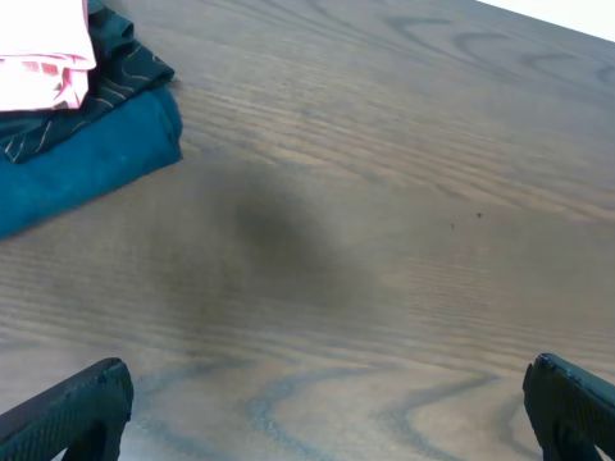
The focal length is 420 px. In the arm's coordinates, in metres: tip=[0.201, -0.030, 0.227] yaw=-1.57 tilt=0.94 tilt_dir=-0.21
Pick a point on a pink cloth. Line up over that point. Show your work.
Pink cloth: at (7, 59)
Spot straight below the gripper: (235, 415)
Offset right in the picture ~ -0.166 m
Offset up in the picture ~ 0.187 m
Picture right, in the arm's axes = (cos(yaw), sin(yaw)) = (cos(-1.57), sin(-1.57)) = (0.001, -1.000)
Picture up, in the arm's axes = (-sin(yaw), cos(yaw)) = (1.000, 0.001)
Move = offset right * picture right + offset up * picture up = -0.166 * (0.001, -1.000) + 0.187 * (1.000, 0.001) = (0.187, 0.166) m
Target = tip + move = (0.201, -0.030) + (0.187, 0.166) = (0.388, 0.136) m
Distance to move = sqrt(0.187**2 + 0.166**2) = 0.250 m
Lined up before moving (within 0.02 m)? 0.250 >= 0.02, so no
